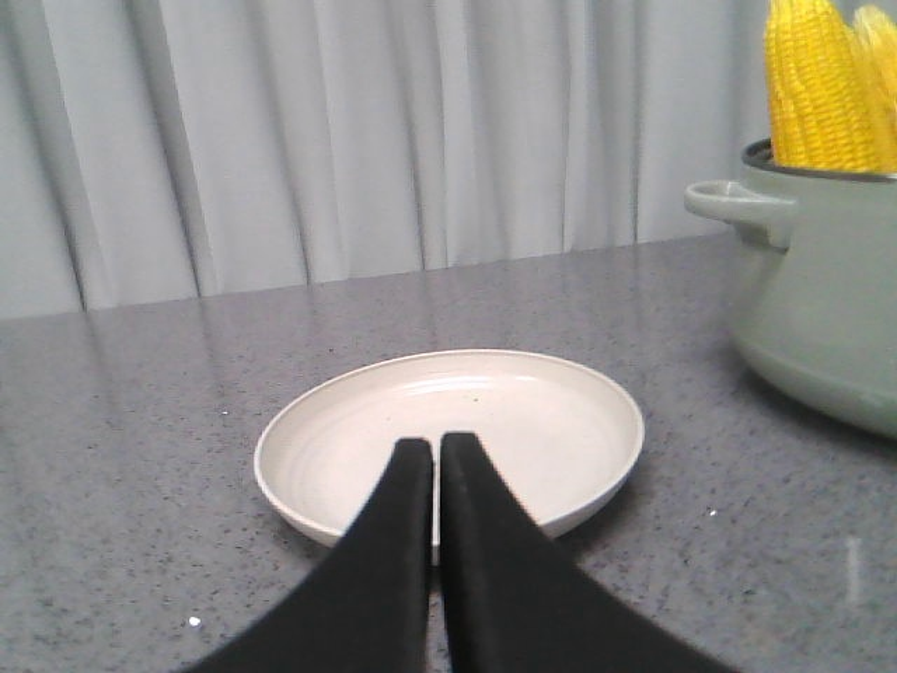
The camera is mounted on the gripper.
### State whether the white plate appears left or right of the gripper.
right

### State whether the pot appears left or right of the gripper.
right

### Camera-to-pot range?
13.5 inches

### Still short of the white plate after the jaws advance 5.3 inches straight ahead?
yes

